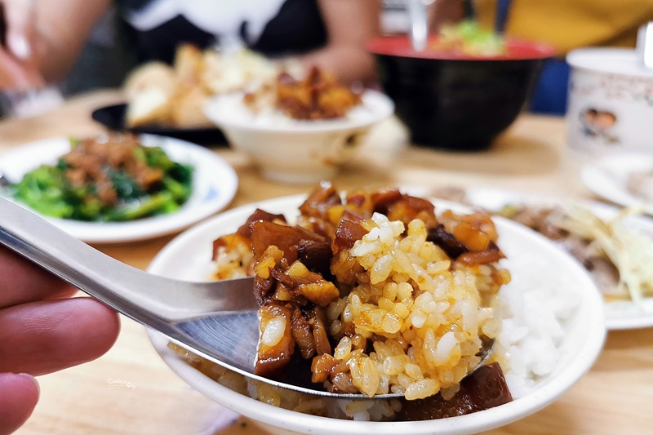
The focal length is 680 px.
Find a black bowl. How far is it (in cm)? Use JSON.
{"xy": [458, 90], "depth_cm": 55.4}
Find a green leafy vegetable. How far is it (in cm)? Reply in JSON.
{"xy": [108, 182], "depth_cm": 48.3}
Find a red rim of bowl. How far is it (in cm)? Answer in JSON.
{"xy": [408, 51], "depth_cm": 60.3}
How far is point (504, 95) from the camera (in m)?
0.562
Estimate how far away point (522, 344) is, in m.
0.321
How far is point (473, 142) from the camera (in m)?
0.603
